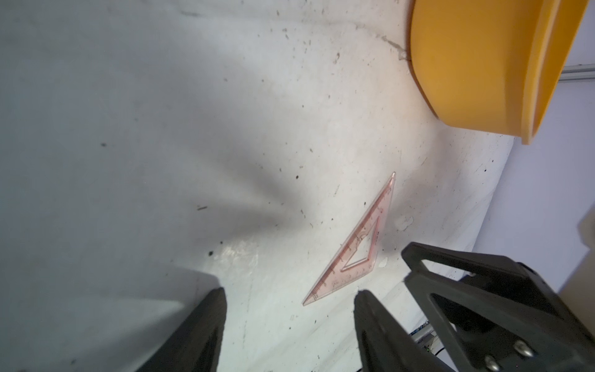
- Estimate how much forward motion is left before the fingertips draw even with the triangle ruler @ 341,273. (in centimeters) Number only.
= 5
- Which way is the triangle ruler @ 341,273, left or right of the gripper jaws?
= right
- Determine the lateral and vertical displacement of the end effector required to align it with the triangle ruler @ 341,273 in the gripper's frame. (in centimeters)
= right 4, then down 4
